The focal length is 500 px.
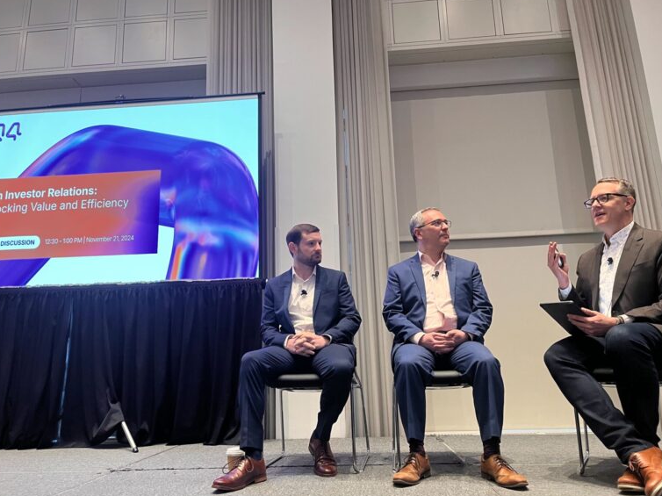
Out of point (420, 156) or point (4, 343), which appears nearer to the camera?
point (4, 343)

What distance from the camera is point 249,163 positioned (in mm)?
3362

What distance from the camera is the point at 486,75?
164 inches

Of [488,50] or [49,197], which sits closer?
[49,197]

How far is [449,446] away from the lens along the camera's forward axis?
9.17 feet

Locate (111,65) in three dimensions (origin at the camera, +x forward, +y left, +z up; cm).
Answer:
(425, 187, 156)

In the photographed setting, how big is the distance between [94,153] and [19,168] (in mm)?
534

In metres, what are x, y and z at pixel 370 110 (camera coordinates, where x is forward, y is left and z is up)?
(3.84, -0.30, 1.06)

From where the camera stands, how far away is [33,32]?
4.35 metres

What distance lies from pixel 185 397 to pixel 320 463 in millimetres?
1348

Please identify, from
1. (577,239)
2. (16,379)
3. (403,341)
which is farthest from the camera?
(577,239)

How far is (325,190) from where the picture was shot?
3.59m

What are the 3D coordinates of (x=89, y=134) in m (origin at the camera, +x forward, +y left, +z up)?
(3.46, 1.68, 0.79)

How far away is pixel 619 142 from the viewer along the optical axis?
3756 mm

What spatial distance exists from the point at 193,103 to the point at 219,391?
197cm

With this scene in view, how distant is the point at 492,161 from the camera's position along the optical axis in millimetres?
4024

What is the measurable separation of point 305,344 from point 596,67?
10.8 feet

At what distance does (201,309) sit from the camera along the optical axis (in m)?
3.22

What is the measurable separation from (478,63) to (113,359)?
3617 millimetres

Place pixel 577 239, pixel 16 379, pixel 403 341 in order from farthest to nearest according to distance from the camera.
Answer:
1. pixel 577 239
2. pixel 16 379
3. pixel 403 341

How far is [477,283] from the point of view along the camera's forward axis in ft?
7.72

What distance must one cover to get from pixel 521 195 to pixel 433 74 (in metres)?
1.25
